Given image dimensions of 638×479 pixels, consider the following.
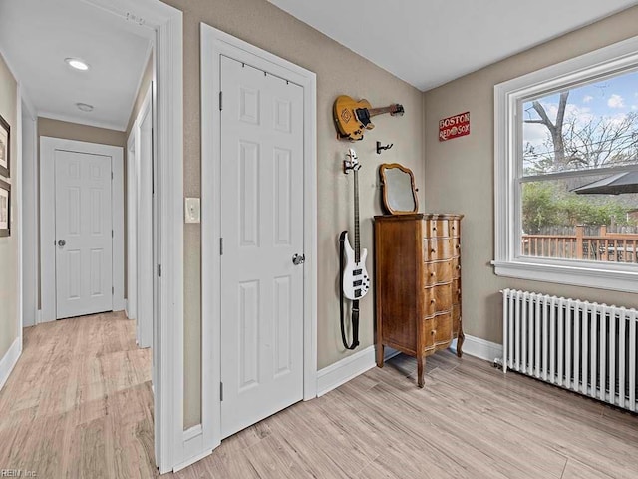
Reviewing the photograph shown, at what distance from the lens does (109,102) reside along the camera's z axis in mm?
3223

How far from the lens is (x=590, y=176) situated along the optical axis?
215cm

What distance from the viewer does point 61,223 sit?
12.4 ft

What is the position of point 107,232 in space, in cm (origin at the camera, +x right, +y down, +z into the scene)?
(-278, -10, 411)

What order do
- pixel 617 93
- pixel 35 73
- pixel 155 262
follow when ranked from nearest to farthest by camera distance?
pixel 155 262 < pixel 617 93 < pixel 35 73

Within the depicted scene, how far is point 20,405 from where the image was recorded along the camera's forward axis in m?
1.97

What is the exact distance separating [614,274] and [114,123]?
5.09m

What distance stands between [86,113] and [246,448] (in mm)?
3909

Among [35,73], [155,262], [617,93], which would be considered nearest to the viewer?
[155,262]

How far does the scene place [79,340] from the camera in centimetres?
313

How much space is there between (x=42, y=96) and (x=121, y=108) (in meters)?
0.66

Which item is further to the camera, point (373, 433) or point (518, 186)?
point (518, 186)

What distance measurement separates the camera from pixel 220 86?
1607 mm

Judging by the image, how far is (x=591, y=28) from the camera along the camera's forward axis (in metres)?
2.03

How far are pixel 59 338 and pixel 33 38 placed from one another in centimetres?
268

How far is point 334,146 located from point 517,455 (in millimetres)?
2041

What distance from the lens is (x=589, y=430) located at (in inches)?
68.0

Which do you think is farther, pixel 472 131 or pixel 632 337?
pixel 472 131

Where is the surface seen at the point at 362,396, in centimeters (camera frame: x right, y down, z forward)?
(29, 105, 210)

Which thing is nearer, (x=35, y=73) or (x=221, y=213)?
(x=221, y=213)

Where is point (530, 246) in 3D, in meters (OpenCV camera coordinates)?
(1.65, 0.06, 2.44)

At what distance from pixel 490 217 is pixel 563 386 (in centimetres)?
129

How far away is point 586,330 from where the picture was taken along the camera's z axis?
1999 millimetres
